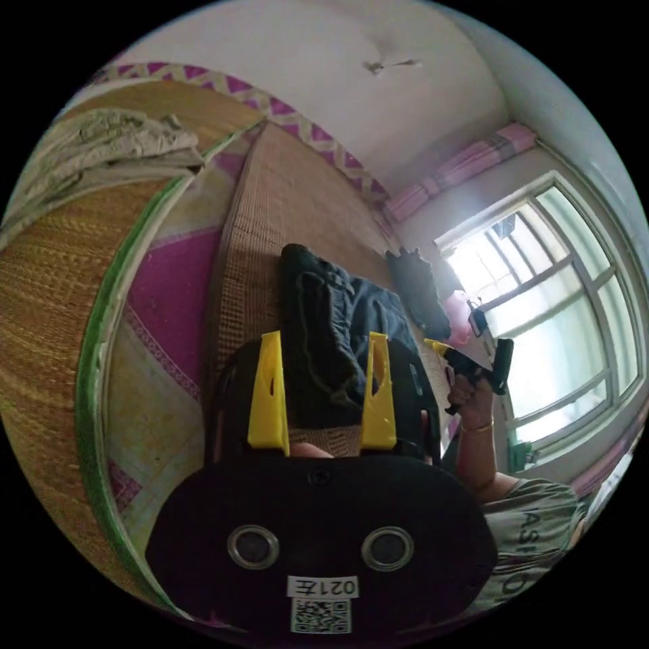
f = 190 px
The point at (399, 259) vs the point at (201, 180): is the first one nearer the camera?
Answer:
no
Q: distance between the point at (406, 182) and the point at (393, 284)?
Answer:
164.3 cm
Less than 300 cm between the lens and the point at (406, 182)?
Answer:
yes
